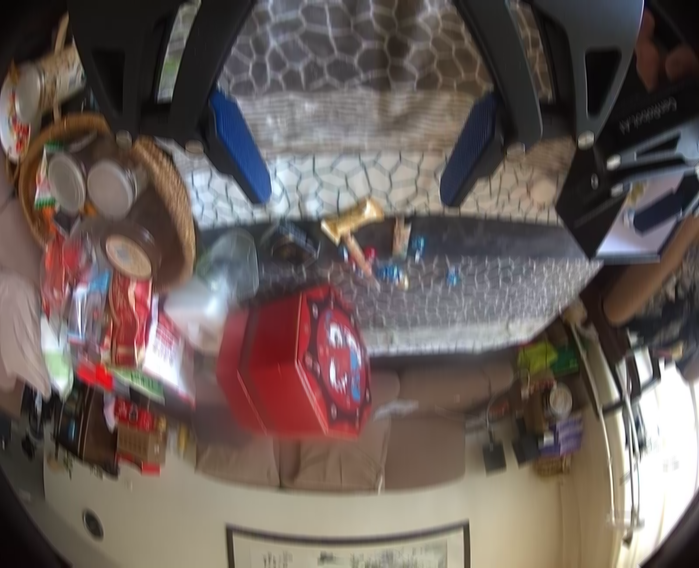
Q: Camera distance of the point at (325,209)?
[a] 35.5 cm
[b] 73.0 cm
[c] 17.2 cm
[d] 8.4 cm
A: [a] 35.5 cm
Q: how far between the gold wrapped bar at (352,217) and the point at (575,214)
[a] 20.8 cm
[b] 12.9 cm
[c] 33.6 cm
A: [c] 33.6 cm
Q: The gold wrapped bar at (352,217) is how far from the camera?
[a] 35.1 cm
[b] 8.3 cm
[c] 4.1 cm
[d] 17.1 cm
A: [a] 35.1 cm
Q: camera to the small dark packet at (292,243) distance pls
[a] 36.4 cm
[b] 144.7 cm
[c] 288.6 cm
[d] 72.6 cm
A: [a] 36.4 cm
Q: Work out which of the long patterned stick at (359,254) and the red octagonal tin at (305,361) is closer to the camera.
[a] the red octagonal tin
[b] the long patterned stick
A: [a] the red octagonal tin
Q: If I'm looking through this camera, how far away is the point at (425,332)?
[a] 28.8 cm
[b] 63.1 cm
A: [b] 63.1 cm
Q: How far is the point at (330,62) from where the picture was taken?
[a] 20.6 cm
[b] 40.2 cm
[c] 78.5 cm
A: [a] 20.6 cm
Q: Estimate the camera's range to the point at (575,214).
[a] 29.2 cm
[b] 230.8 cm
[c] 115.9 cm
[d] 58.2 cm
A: [a] 29.2 cm
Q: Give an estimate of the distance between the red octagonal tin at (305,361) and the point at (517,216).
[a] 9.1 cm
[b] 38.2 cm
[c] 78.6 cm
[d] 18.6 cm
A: [b] 38.2 cm
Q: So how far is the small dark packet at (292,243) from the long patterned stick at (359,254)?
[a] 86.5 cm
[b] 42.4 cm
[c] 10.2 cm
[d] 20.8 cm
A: [c] 10.2 cm
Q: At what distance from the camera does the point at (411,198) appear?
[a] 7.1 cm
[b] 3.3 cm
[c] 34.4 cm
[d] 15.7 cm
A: [c] 34.4 cm
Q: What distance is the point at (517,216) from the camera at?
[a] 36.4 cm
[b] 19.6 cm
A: [a] 36.4 cm
